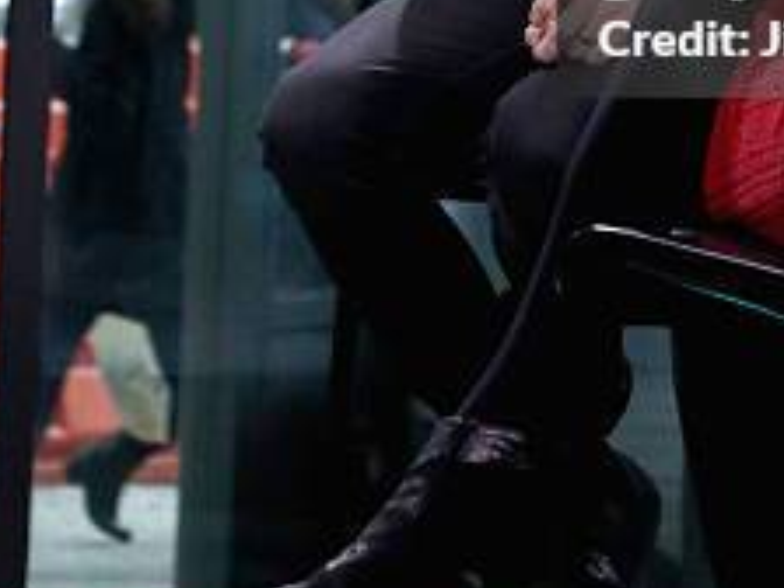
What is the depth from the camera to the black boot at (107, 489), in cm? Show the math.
Opposite edges: (125, 431), (94, 529)
Real size across the view ≈ 14.2 cm
Size in the image = √((125 - 94)² + (529 - 431)²) = 103 px
Focal length ≈ 6700 px
Depth = focal length × real size / size in the image = 6700 × 14.2 / 103 = 923.7 cm
